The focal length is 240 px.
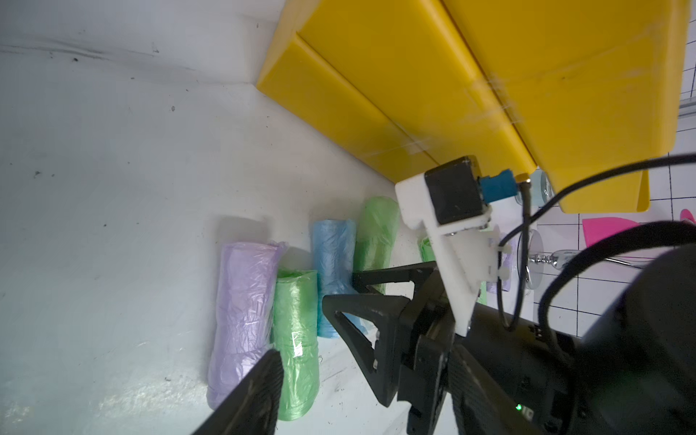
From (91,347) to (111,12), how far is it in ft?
0.599

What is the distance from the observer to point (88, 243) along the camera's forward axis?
0.137 meters

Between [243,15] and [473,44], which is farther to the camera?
[243,15]

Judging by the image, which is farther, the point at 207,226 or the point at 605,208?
the point at 605,208

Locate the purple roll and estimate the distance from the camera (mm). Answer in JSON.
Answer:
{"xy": [241, 313], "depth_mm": 165}

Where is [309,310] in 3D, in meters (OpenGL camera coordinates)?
(-0.040, -0.070, -0.197)

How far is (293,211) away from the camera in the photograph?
0.221 meters

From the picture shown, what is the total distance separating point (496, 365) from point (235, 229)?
192mm

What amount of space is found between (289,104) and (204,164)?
3.09 inches

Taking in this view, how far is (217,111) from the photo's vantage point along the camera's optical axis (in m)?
0.180

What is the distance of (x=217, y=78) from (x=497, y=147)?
218mm

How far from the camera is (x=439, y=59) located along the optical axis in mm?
133

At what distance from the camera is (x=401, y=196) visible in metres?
0.142

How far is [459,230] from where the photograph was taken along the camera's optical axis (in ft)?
0.423

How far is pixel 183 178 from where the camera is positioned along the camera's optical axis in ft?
0.545

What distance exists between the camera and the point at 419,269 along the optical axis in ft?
0.656

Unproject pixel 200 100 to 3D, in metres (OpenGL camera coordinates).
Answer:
(-0.113, 0.079, -0.174)

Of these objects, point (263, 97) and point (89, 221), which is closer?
point (89, 221)
